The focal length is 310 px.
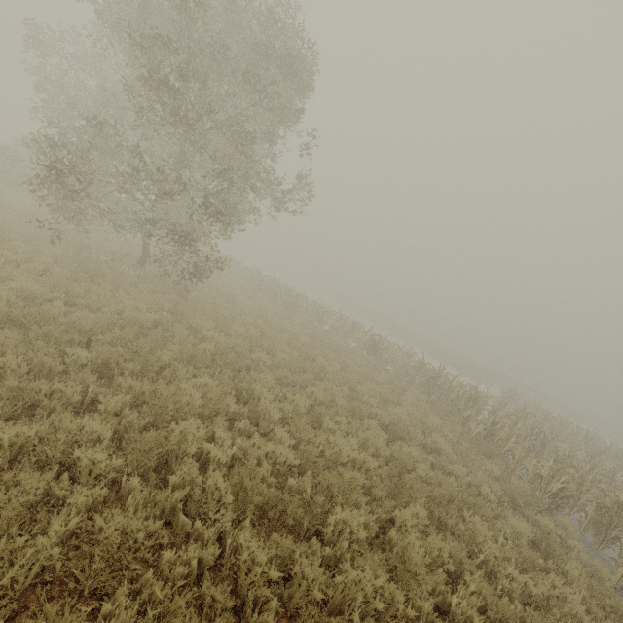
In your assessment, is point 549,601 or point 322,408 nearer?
point 549,601

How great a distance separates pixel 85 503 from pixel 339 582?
2.95 meters

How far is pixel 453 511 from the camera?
21.1 ft

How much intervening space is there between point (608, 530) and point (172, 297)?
49.2 feet

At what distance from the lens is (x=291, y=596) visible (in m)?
3.55

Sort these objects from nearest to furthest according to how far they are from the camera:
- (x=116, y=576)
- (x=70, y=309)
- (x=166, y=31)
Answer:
(x=116, y=576), (x=70, y=309), (x=166, y=31)

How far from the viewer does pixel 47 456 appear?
3832 mm

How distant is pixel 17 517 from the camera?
2.96 meters

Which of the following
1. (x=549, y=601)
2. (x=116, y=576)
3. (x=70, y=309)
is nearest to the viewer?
(x=116, y=576)

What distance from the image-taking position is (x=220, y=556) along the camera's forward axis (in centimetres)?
374

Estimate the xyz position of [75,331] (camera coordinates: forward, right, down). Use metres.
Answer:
(6.65, -5.04, 0.43)

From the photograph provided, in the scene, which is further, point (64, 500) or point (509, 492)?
point (509, 492)

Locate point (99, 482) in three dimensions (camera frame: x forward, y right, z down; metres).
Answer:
(3.95, -2.68, 2.16)

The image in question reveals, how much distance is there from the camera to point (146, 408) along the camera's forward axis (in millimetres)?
5398

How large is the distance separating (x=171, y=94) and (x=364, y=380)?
11436 mm

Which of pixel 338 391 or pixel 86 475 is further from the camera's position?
pixel 338 391

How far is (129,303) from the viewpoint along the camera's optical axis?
9.25m

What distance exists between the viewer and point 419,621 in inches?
157

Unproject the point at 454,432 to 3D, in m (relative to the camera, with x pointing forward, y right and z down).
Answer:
(12.24, 5.60, 4.76)

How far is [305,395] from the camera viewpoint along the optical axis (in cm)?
837

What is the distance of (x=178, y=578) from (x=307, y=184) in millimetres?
14622

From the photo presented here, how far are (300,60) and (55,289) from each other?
34.5 feet

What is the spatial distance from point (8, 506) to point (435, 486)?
7397 millimetres
